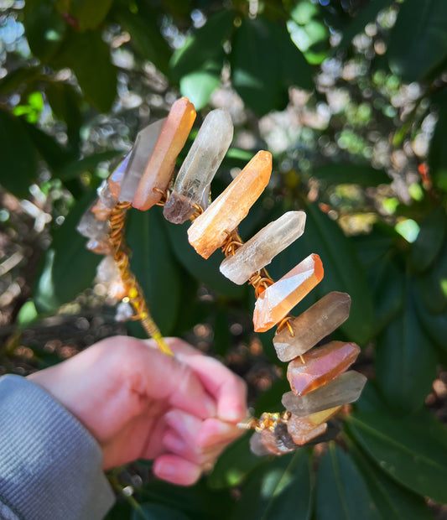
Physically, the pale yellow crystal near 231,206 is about two inches in length.
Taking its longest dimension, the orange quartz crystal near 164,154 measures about two inches.
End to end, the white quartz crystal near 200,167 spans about two inches.
